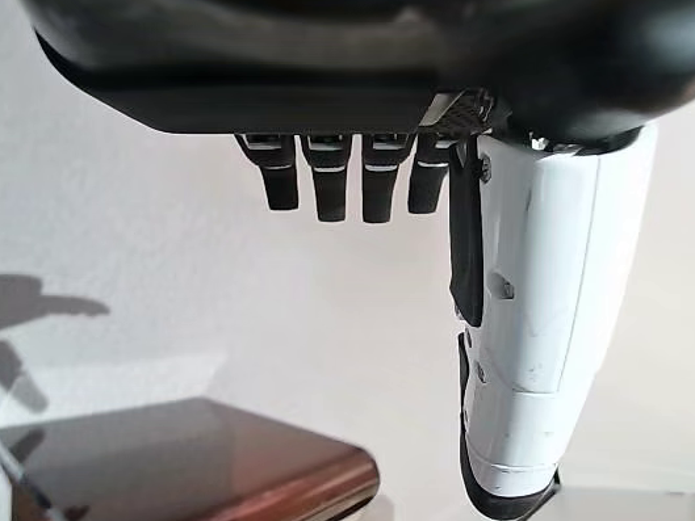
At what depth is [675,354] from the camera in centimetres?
132.7

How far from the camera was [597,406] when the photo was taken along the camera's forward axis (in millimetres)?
1468

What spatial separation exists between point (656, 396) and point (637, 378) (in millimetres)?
78

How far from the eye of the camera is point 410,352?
1097mm

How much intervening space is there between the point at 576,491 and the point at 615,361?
0.503 metres

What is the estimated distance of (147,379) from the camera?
0.619 meters

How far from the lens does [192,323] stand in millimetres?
683

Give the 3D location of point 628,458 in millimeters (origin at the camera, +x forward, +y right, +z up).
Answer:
(1455, 965, -680)

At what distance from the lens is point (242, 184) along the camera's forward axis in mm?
805

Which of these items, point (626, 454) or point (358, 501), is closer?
point (358, 501)

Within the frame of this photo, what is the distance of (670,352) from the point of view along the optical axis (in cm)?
133.1

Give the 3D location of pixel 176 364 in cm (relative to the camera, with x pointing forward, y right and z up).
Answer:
(65.3, -25.8, -15.7)

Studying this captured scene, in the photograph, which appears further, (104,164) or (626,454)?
(626,454)

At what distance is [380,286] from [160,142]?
0.588 metres

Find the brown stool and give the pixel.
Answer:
(188,465)

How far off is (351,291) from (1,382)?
0.627m

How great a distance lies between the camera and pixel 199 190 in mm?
735

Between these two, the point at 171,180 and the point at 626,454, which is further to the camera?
the point at 626,454
